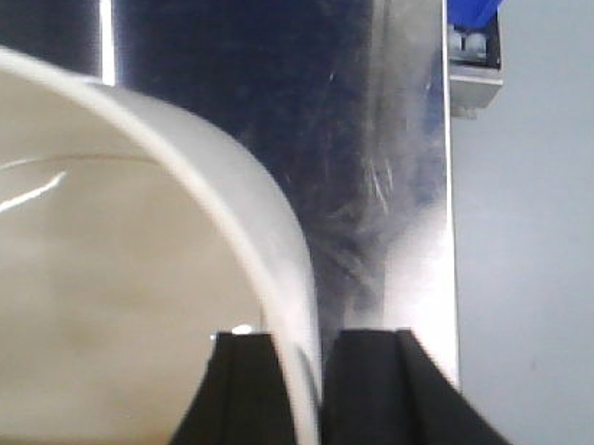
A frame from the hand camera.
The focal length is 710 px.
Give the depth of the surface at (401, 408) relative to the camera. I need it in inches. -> Its depth is about 3.6 in.
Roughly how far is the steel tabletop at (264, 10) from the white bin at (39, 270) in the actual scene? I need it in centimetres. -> I'd say 18.5 cm.
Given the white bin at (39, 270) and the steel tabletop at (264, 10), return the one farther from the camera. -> The steel tabletop is more distant.
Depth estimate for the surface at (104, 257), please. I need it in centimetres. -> It's about 18.2 cm away.
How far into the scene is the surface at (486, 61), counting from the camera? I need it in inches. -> Roughly 38.9 in.
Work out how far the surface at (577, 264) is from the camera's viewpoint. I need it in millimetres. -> The surface at (577, 264) sits about 1075 mm away.
